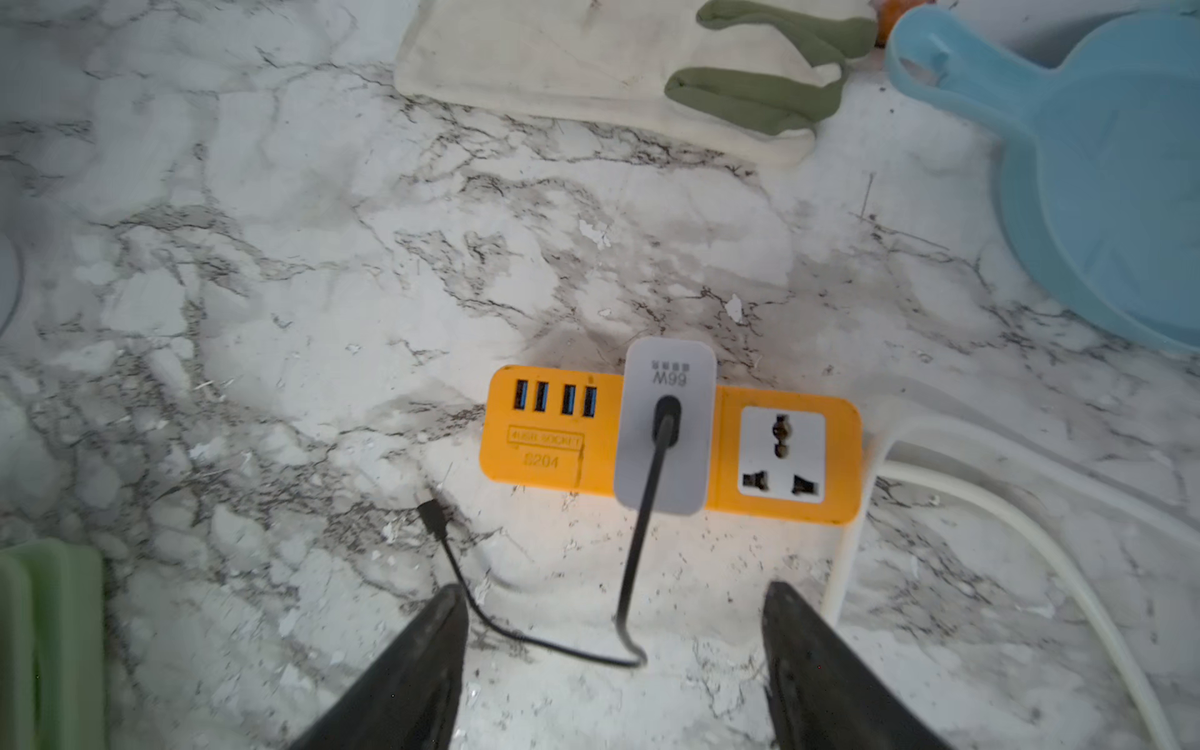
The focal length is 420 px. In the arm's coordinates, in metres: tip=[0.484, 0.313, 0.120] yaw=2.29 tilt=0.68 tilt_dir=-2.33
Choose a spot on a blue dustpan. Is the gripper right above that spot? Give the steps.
Blue dustpan: pixel (1097, 123)
Spot straight below the gripper: (621, 537)
Gap right in the image ≈ 0.232 m
Gap up in the image ≈ 0.183 m
Image right, in the arm's axes = (cos(yaw), sin(yaw)) = (cos(2.29), sin(2.29)) = (-0.659, 0.752)
Image up, in the arm's axes = (-sin(yaw), cos(yaw)) = (-0.752, -0.659)
Move = gap right * image right + gap up * image up = 0.232 * (-0.659, 0.752) + 0.183 * (-0.752, -0.659) = (-0.291, 0.054) m
New position = tip + move = (0.484, 0.313) + (-0.291, 0.054) = (0.193, 0.367) m
Length of the move = sqrt((-0.291)^2 + 0.054^2) = 0.296 m
Lined up (within 0.02 m)? 0.296 >= 0.02, so no
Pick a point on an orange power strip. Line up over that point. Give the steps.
Orange power strip: pixel (552, 417)
Spot straight below the gripper: (621, 537)
Gap right in the image ≈ -0.029 m
Gap up in the image ≈ 0.049 m
Image right, in the arm's axes = (cos(yaw), sin(yaw)) = (cos(2.29), sin(2.29)) = (-0.659, 0.752)
Image up, in the arm's axes = (-sin(yaw), cos(yaw)) = (-0.752, -0.659)
Move = gap right * image right + gap up * image up = -0.029 * (-0.659, 0.752) + 0.049 * (-0.752, -0.659) = (-0.018, -0.054) m
New position = tip + move = (0.484, 0.313) + (-0.018, -0.054) = (0.466, 0.259) m
Length of the move = sqrt((-0.018)^2 + (-0.054)^2) = 0.057 m
Lined up before the move (within 0.02 m)? 0.057 >= 0.02, so no
